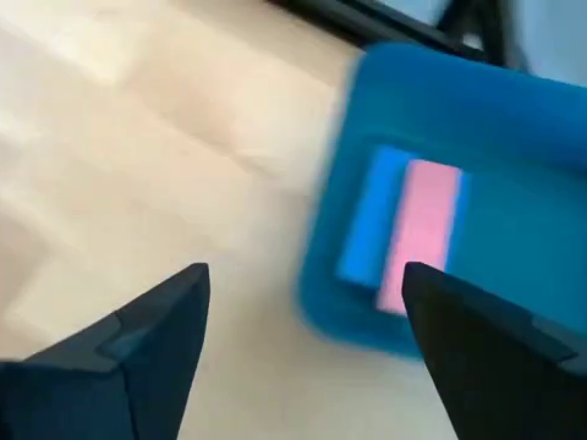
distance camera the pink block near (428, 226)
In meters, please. About 0.192m
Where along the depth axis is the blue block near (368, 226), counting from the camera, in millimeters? About 202mm
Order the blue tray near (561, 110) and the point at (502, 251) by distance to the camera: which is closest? The blue tray near (561, 110)
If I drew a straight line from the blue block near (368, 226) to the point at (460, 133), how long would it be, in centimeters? About 7.1cm
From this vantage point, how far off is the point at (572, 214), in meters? About 0.223m
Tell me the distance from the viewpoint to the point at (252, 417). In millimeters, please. About 201mm
